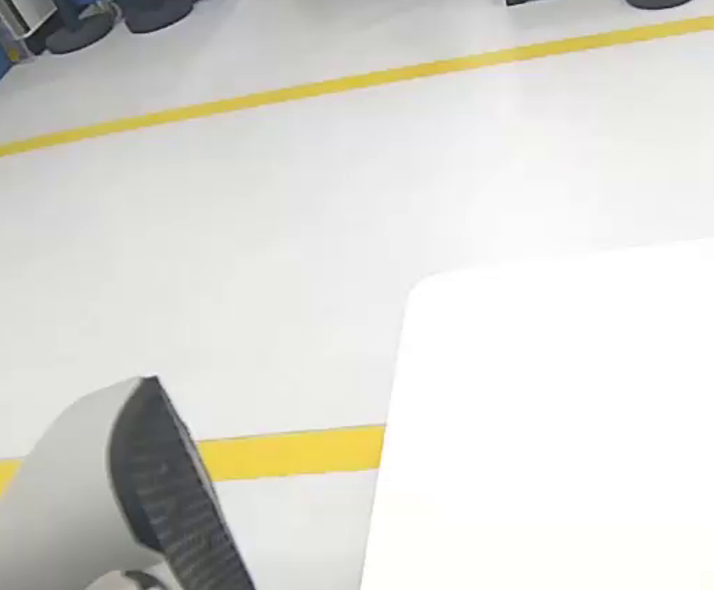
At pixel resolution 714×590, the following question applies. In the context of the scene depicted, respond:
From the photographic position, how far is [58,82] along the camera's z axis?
320.1cm

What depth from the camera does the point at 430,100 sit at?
2.167 meters

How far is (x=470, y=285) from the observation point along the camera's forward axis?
1.920 ft

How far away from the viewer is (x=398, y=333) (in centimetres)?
146.9

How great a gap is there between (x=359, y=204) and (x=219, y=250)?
1.271 ft

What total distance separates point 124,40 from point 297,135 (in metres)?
1.492

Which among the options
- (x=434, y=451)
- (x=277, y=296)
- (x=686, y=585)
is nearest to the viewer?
(x=686, y=585)

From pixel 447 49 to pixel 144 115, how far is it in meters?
1.100

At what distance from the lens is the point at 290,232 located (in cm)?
187.8

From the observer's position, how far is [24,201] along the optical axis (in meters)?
2.477

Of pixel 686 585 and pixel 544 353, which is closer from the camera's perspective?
pixel 686 585

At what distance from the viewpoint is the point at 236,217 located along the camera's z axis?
2.015 meters

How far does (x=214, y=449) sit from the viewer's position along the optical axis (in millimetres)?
1399

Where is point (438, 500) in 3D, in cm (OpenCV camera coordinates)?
(5.2, 13.8, 44.0)

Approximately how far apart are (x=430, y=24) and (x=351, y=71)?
0.369 metres

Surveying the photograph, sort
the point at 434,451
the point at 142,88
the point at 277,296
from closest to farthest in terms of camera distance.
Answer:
the point at 434,451
the point at 277,296
the point at 142,88

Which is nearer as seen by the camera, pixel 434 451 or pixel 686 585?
pixel 686 585

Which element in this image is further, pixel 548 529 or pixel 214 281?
pixel 214 281

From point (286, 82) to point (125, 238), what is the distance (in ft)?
2.729

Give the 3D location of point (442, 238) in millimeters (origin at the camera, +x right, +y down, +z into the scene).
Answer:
(208, -140, 1662)

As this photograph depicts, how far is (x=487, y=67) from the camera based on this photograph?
2.218m

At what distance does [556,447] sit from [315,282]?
128.3 cm

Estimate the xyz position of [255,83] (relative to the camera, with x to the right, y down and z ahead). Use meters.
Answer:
(-0.339, -0.731, 2.620)
